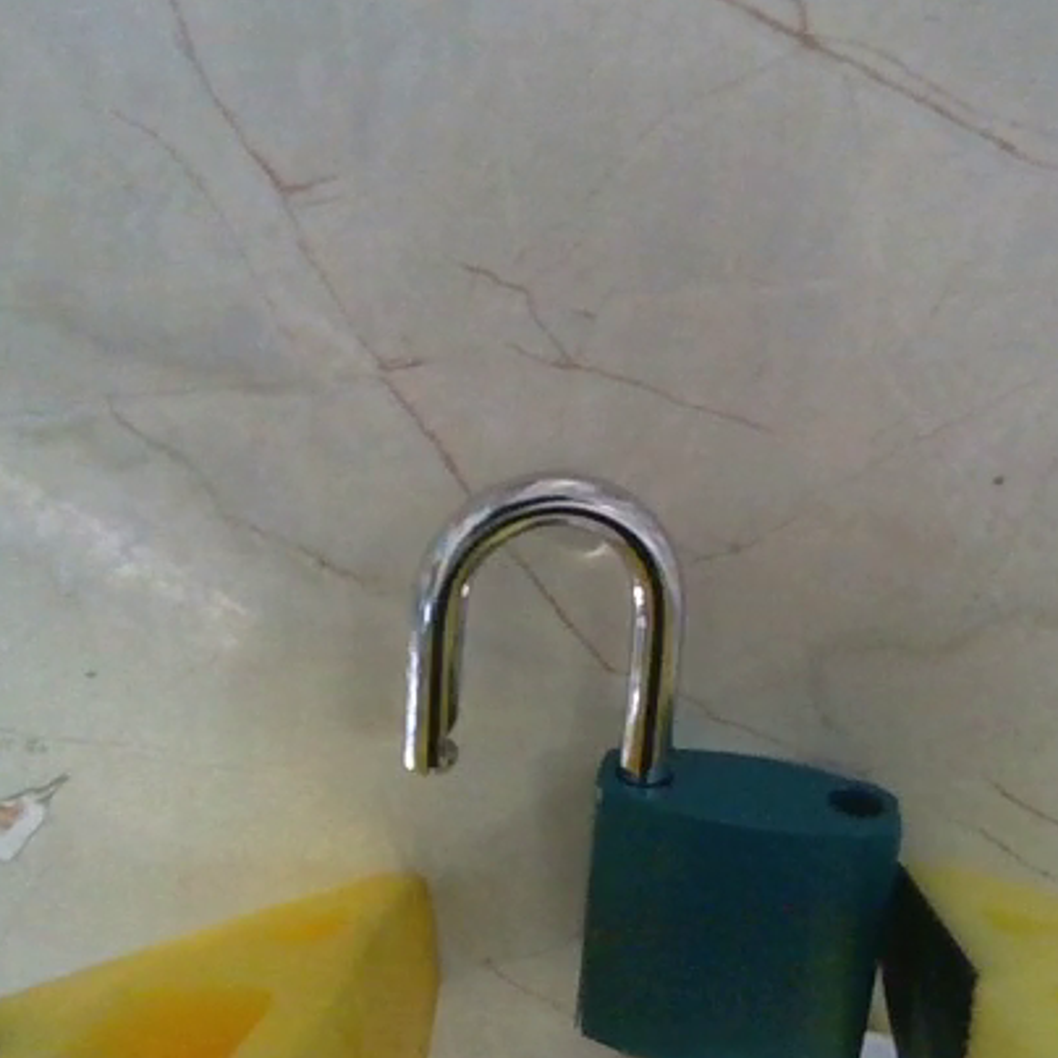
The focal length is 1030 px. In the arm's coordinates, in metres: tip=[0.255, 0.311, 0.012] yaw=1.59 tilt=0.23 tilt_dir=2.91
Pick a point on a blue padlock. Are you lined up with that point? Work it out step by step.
Blue padlock: pixel (737, 923)
Spot straight below the gripper: (661, 917)
Gap right in the image ~ 0.005 m
Gap up in the image ~ 0.007 m
Image right, in the arm's axes = (cos(yaw), sin(yaw)) = (cos(1.59), sin(1.59)) = (-0.019, 1.000)
Image up, in the arm's axes = (-sin(yaw), cos(yaw)) = (-1.000, -0.019)
Move = gap right * image right + gap up * image up = 0.005 * (-0.019, 1.000) + 0.007 * (-1.000, -0.019) = (-0.007, 0.005) m
Goal = tip + move = (0.255, 0.311) + (-0.007, 0.005) = (0.248, 0.316) m
Distance to move = sqrt((-0.007)**2 + 0.005**2) = 0.009 m
Lined up (within 0.02 m)? 0.009 < 0.02, so yes
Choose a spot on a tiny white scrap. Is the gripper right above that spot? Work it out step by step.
Tiny white scrap: pixel (11, 815)
Spot straight below the gripper: (661, 917)
Gap right in the image ~ -0.057 m
Gap up in the image ~ 0.011 m
Image right, in the arm's axes = (cos(yaw), sin(yaw)) = (cos(1.59), sin(1.59)) = (-0.019, 1.000)
Image up, in the arm's axes = (-sin(yaw), cos(yaw)) = (-1.000, -0.019)
Move = gap right * image right + gap up * image up = -0.057 * (-0.019, 1.000) + 0.011 * (-1.000, -0.019) = (-0.010, -0.057) m
Goal = tip + move = (0.255, 0.311) + (-0.010, -0.057) = (0.245, 0.254) m
Distance to move = sqrt((-0.010)**2 + (-0.057)**2) = 0.058 m
Lined up (within 0.02 m)? 0.058 >= 0.02, so no
